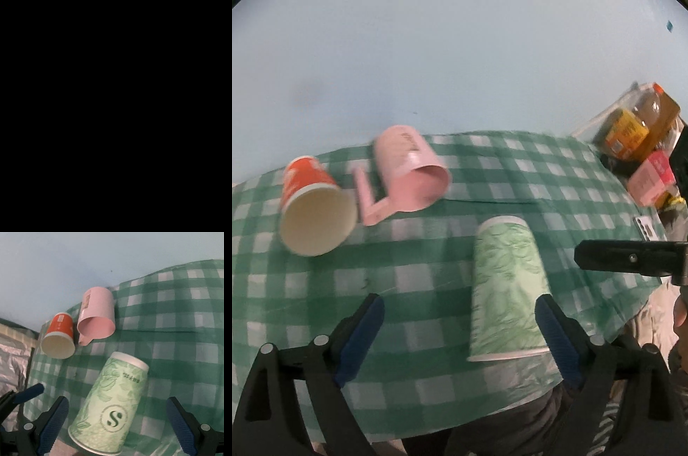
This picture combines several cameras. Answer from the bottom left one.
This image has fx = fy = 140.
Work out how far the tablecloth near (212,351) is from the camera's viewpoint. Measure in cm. 16.6 cm
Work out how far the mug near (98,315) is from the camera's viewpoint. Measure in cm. 22.9 cm
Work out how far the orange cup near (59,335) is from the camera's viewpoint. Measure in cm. 28.2 cm
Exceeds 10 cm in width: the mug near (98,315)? No
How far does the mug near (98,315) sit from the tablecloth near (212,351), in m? 0.194 m
